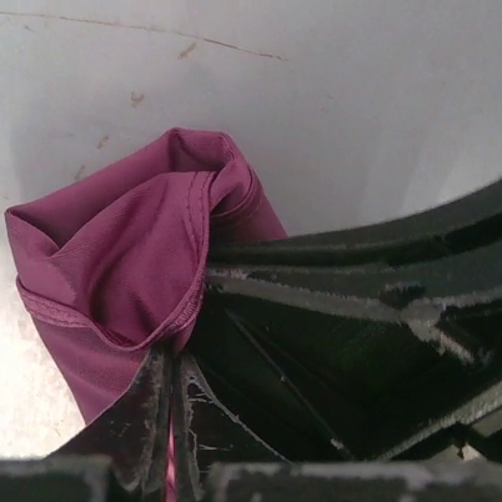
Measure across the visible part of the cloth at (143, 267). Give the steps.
Real size ~ 7.7 cm
Edge pixels: (35, 322), (269, 205)
Apparent size = sqrt((269 - 35)**2 + (322 - 205)**2) = 262 px
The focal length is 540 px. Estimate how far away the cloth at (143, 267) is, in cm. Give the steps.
Depth = focal length * real size / apparent size = 540 * 7.7 / 262 = 15.9 cm
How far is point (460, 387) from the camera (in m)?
0.112
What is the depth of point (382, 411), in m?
0.132
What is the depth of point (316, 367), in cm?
13.8
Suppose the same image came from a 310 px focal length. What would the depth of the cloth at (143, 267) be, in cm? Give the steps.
Depth = focal length * real size / apparent size = 310 * 7.7 / 262 = 9.1 cm
